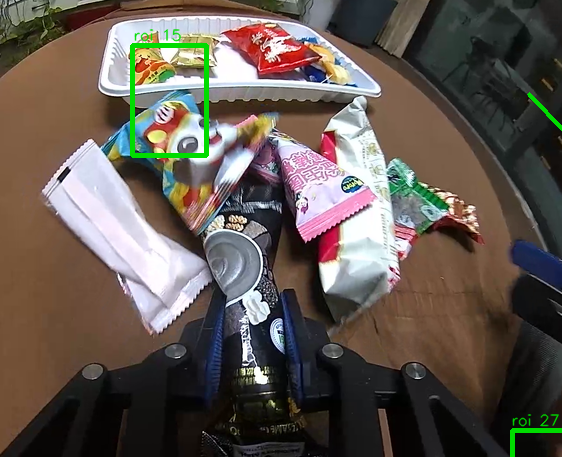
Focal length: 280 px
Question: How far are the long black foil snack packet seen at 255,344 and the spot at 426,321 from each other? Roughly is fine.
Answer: 15 cm.

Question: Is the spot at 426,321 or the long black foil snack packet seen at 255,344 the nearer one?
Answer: The long black foil snack packet seen at 255,344.

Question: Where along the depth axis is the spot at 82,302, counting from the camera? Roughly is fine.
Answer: 13 cm.

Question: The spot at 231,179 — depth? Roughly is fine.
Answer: 14 cm.

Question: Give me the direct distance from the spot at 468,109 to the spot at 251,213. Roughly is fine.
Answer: 309 cm.

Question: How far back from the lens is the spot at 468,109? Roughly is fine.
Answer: 217 cm.

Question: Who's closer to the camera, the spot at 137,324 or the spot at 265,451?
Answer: The spot at 265,451.

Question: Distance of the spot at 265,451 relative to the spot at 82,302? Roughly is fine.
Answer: 13 cm.

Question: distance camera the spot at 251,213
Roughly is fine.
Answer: 14 cm.

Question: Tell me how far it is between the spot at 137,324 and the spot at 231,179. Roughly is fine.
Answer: 10 cm.

